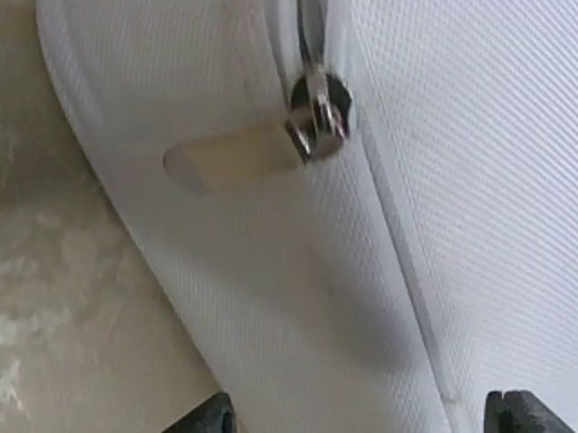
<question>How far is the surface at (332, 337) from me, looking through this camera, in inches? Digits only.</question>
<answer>6.6</answer>
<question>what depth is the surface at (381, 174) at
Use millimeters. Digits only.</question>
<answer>143</answer>
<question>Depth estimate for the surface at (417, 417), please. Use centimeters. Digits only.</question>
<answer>16.6</answer>
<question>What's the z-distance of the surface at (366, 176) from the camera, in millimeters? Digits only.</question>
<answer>141</answer>
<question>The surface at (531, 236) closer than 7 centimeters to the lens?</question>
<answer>No</answer>
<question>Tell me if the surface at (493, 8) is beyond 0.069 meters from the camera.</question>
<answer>Yes</answer>
